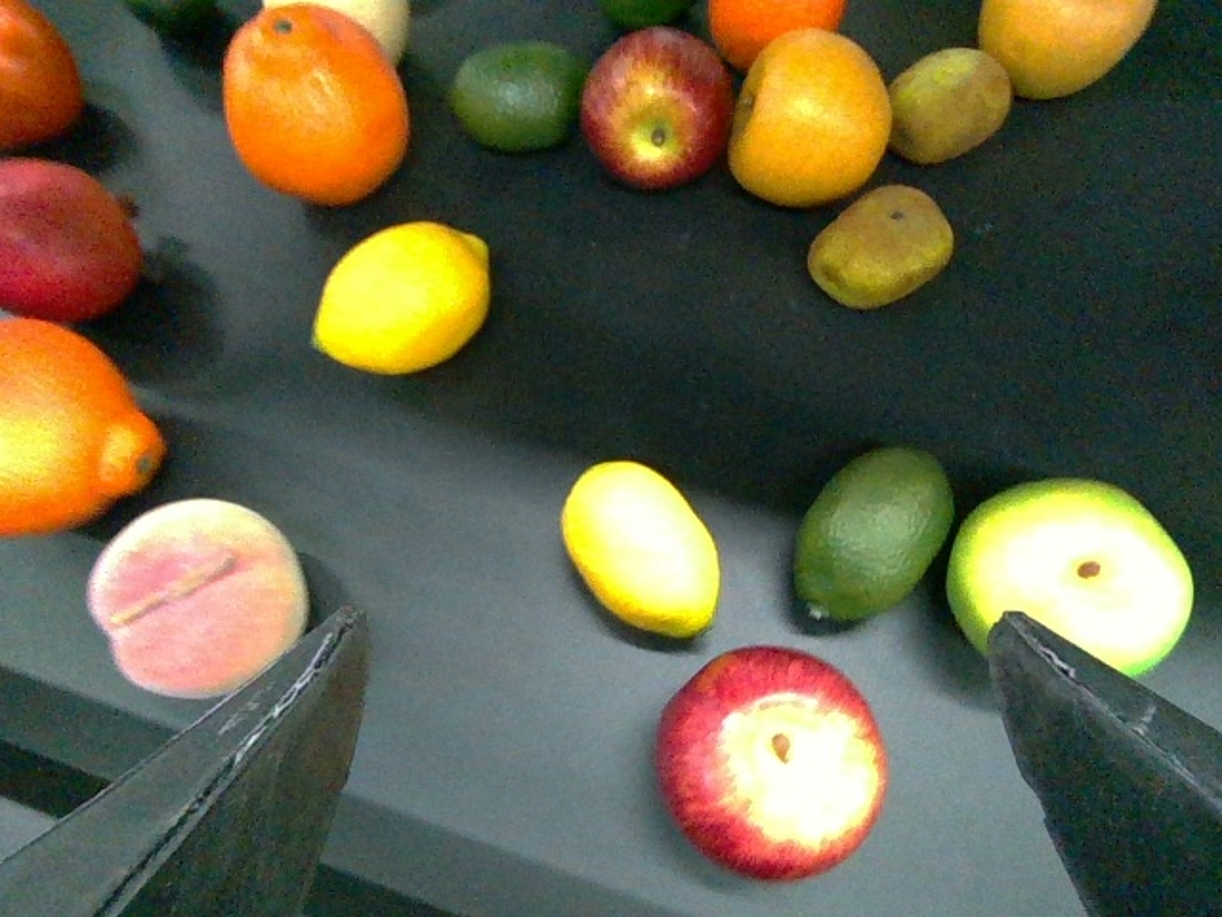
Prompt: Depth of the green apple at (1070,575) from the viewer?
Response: The range from the camera to the green apple at (1070,575) is 12 inches.

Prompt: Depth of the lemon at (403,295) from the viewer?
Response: The range from the camera to the lemon at (403,295) is 14 inches.

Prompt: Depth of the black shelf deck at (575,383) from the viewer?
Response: The range from the camera to the black shelf deck at (575,383) is 16 inches.

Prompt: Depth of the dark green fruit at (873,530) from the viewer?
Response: The range from the camera to the dark green fruit at (873,530) is 12 inches.

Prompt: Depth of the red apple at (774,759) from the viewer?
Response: The range from the camera to the red apple at (774,759) is 11 inches.

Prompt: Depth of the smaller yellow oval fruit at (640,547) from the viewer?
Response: The range from the camera to the smaller yellow oval fruit at (640,547) is 12 inches.

